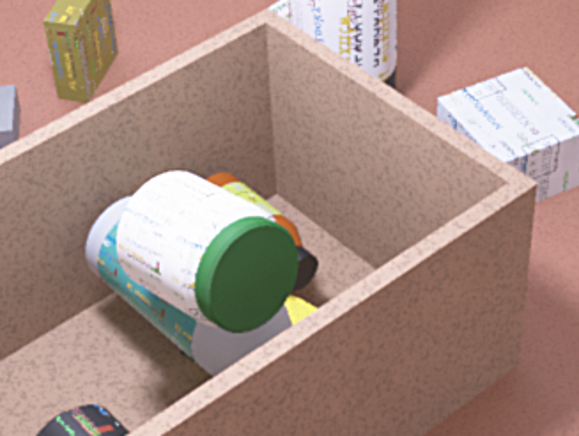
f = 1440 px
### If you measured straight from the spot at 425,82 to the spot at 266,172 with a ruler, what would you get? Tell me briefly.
That's roughly 20.1 cm.

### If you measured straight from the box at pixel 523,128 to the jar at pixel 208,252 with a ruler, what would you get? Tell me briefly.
That's roughly 36.0 cm.

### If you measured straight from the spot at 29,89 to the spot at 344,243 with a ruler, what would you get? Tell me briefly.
That's roughly 34.4 cm.

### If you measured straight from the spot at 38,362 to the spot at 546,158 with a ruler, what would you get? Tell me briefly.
That's roughly 41.1 cm.

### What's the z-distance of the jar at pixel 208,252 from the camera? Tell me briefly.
It's about 84.4 cm away.

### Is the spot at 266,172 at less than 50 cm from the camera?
no

